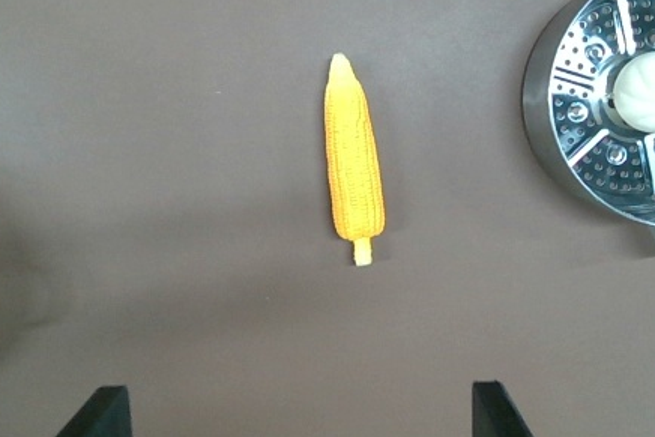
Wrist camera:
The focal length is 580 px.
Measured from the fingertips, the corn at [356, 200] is 15.7 in away.
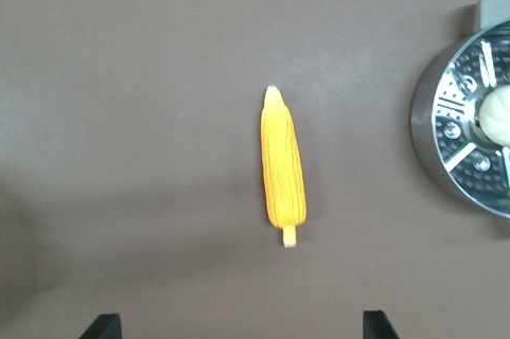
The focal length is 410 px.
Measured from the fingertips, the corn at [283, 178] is 14.1 in away.
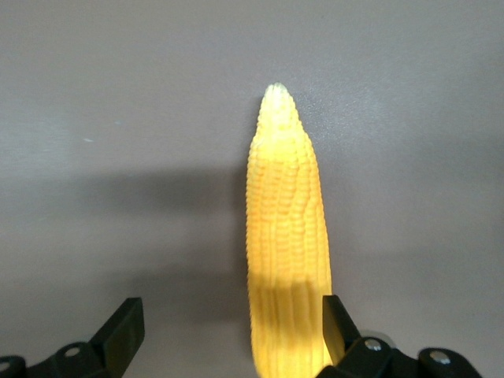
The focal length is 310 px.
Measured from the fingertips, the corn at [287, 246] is 1.6 in away.
